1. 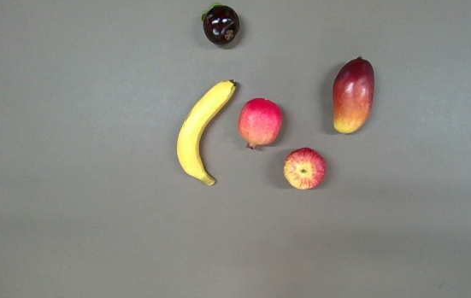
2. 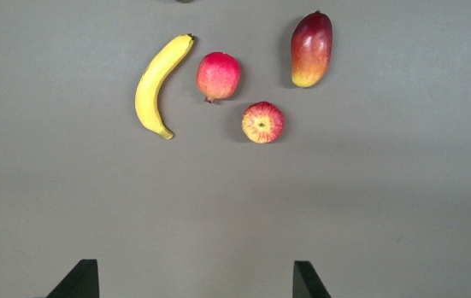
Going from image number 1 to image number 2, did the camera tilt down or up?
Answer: Down
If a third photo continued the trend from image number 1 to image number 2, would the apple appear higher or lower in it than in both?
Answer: Higher
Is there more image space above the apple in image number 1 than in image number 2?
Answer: Yes
